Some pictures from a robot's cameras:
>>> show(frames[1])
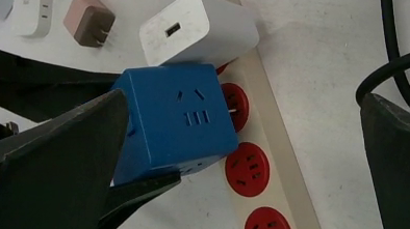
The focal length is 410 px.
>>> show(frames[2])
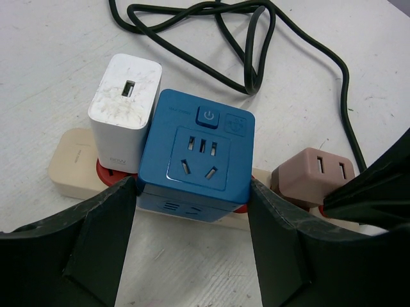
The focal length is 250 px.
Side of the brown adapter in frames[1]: left.
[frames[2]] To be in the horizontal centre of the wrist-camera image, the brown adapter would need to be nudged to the left.
